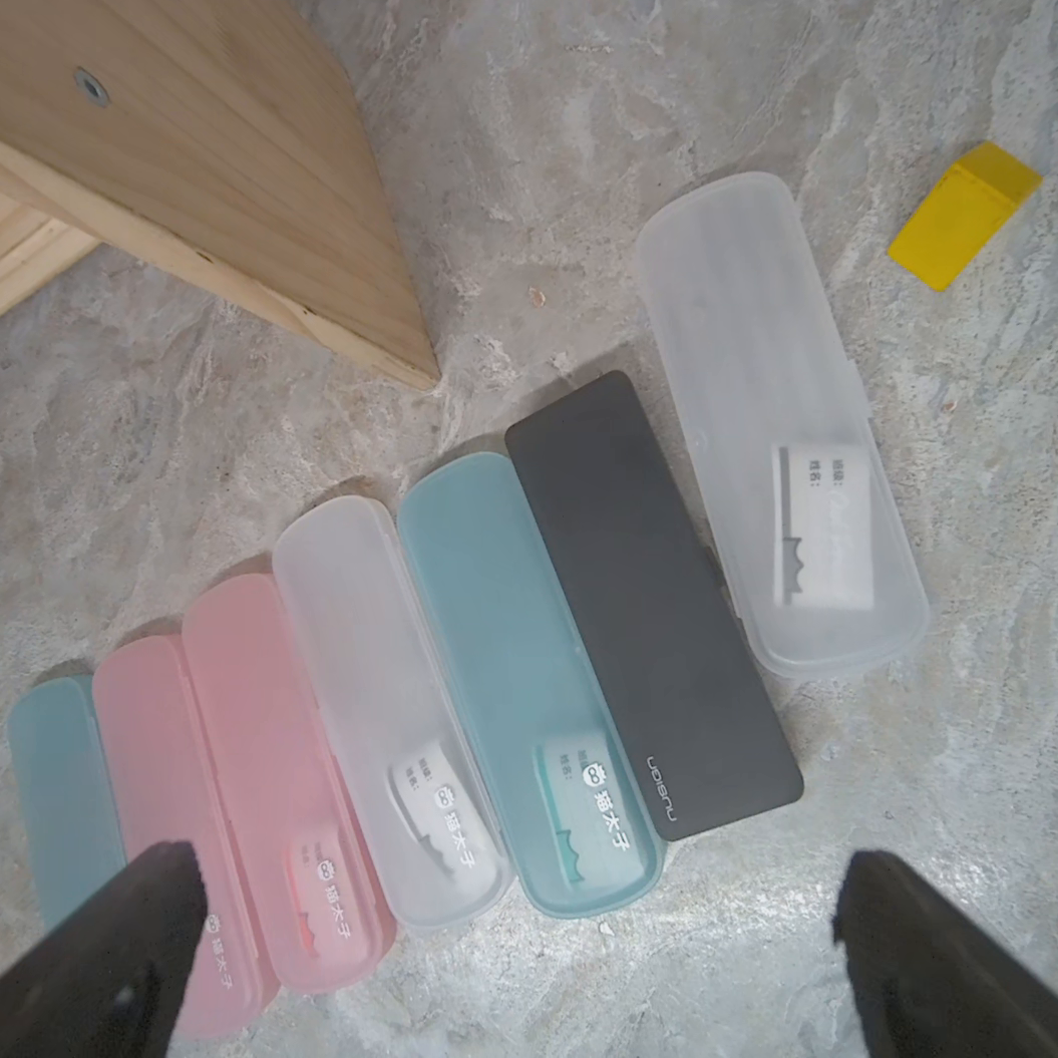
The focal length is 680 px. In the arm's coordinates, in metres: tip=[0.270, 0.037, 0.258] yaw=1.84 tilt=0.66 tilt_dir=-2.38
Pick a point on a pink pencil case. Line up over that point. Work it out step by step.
Pink pencil case: pixel (328, 926)
Where the gripper would land: (691, 666)
Gap right in the image ≈ -0.207 m
Gap up in the image ≈ -0.149 m
Image right, in the arm's axes = (cos(yaw), sin(yaw)) = (cos(1.84), sin(1.84)) = (-0.266, 0.964)
Image up, in the arm's axes = (-sin(yaw), cos(yaw)) = (-0.964, -0.266)
Move = gap right * image right + gap up * image up = -0.207 * (-0.266, 0.964) + (-0.149) * (-0.964, -0.266) = (0.199, -0.160) m
Goal = tip + move = (0.270, 0.037) + (0.199, -0.160) = (0.469, -0.123) m
Distance to move = sqrt(0.199^2 + (-0.160)^2) = 0.255 m
Lined up before moving (within 0.02 m)? 0.255 >= 0.02, so no
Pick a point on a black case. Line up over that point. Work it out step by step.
Black case: pixel (709, 754)
Where the gripper would land: (691, 666)
Gap right in the image ≈ 0.007 m
Gap up in the image ≈ -0.036 m
Image right, in the arm's axes = (cos(yaw), sin(yaw)) = (cos(1.84), sin(1.84)) = (-0.266, 0.964)
Image up, in the arm's axes = (-sin(yaw), cos(yaw)) = (-0.964, -0.266)
Move = gap right * image right + gap up * image up = 0.007 * (-0.266, 0.964) + (-0.036) * (-0.964, -0.266) = (0.033, 0.016) m
Goal = tip + move = (0.270, 0.037) + (0.033, 0.016) = (0.303, 0.053) m
Distance to move = sqrt(0.033^2 + 0.016^2) = 0.037 m
Lined up before moving (within 0.02 m)? 0.037 >= 0.02, so no
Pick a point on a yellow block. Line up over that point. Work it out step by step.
Yellow block: pixel (990, 183)
Where the gripper would land: (691, 666)
Gap right in the image ≈ 0.122 m
Gap up in the image ≈ 0.188 m
Image right, in the arm's axes = (cos(yaw), sin(yaw)) = (cos(1.84), sin(1.84)) = (-0.266, 0.964)
Image up, in the arm's axes = (-sin(yaw), cos(yaw)) = (-0.964, -0.266)
Move = gap right * image right + gap up * image up = 0.122 * (-0.266, 0.964) + 0.188 * (-0.964, -0.266) = (-0.214, 0.068) m
Goal = tip + move = (0.270, 0.037) + (-0.214, 0.068) = (0.056, 0.105) m
Distance to move = sqrt((-0.214)^2 + 0.068^2) = 0.225 m
Lined up before moving (within 0.02 m)? 0.225 >= 0.02, so no
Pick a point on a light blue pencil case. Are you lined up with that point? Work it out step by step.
Light blue pencil case: pixel (589, 850)
Where the gripper would land: (691, 666)
Gap right in the image ≈ -0.051 m
Gap up in the image ≈ -0.086 m
Image right, in the arm's axes = (cos(yaw), sin(yaw)) = (cos(1.84), sin(1.84)) = (-0.266, 0.964)
Image up, in the arm's axes = (-sin(yaw), cos(yaw)) = (-0.964, -0.266)
Move = gap right * image right + gap up * image up = -0.051 * (-0.266, 0.964) + (-0.086) * (-0.964, -0.266) = (0.096, -0.026) m
Goal = tip + move = (0.270, 0.037) + (0.096, -0.026) = (0.366, 0.011) m
Distance to move = sqrt(0.096^2 + (-0.026)^2) = 0.099 m
Lined up (within 0.02 m)? 0.099 >= 0.02, so no
